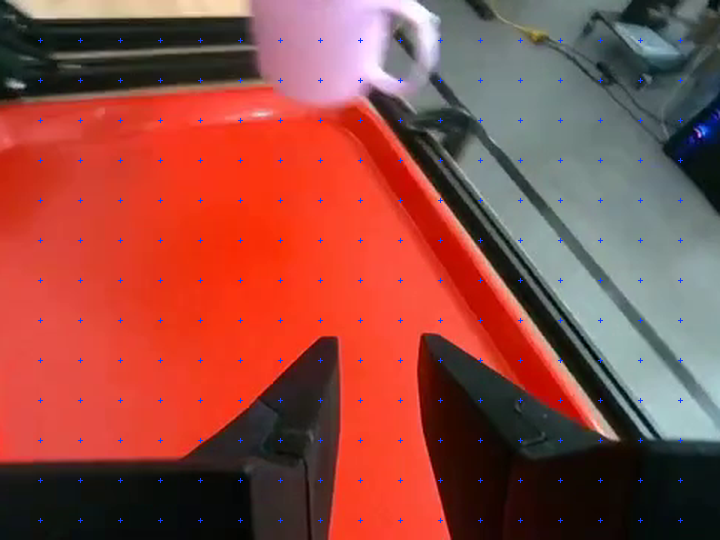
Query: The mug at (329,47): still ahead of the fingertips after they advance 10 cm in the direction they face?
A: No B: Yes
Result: B
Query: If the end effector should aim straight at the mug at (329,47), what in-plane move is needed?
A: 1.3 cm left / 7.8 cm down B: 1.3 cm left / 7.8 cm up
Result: B
